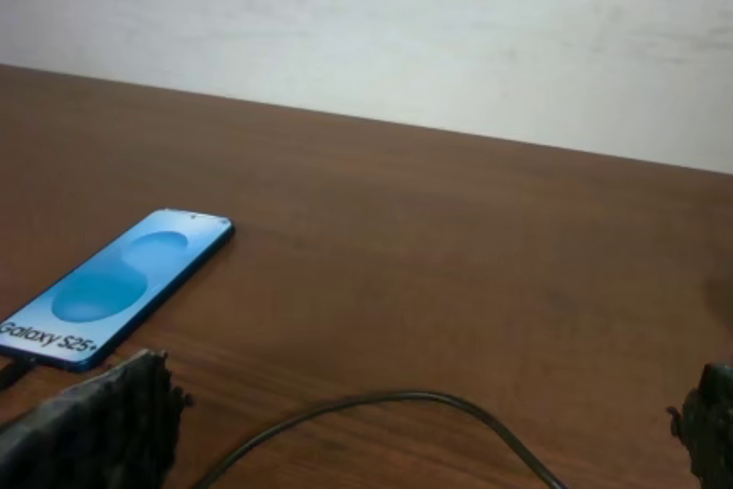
> In a straight line, how far is the phone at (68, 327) from the fingertips? Measure in metres.
0.325
